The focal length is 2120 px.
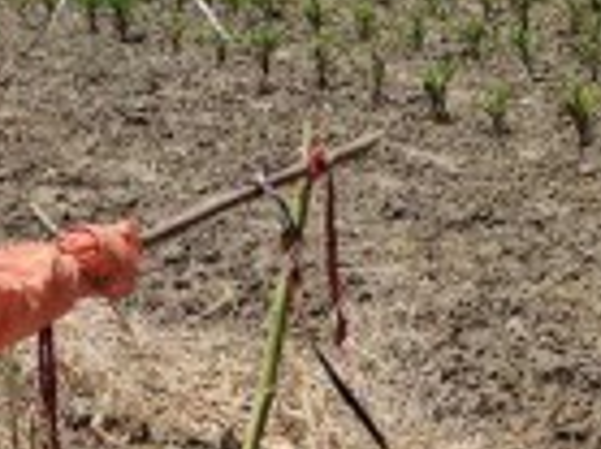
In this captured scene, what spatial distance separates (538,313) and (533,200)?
4.38 feet

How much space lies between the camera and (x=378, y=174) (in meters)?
6.98

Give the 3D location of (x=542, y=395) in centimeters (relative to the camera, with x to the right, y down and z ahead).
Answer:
(54, 38, 472)

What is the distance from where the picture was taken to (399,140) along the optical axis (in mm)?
7543

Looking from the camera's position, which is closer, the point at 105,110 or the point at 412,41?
the point at 105,110

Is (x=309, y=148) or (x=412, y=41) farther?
(x=412, y=41)

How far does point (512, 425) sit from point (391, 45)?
5216 millimetres

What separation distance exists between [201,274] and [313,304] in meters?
0.42

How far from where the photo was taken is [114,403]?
14.2ft

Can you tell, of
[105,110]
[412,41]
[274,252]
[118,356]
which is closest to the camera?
[118,356]

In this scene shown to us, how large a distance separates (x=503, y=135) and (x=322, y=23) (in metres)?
2.39

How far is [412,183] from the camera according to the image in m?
6.82

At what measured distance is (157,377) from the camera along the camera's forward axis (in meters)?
4.41

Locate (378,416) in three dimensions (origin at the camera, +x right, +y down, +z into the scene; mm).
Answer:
(146, 362, 3997)

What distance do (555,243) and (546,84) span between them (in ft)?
8.92

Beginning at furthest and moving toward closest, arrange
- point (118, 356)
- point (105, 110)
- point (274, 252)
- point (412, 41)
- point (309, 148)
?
point (412, 41), point (105, 110), point (274, 252), point (118, 356), point (309, 148)

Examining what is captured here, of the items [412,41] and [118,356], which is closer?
[118,356]

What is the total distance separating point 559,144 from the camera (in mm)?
7529

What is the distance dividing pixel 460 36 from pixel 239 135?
217 cm

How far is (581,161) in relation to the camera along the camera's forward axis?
7.24 m

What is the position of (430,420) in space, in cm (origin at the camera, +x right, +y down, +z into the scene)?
(26, 40, 435)

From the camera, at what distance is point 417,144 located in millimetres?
7462

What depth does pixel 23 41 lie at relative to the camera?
9578mm
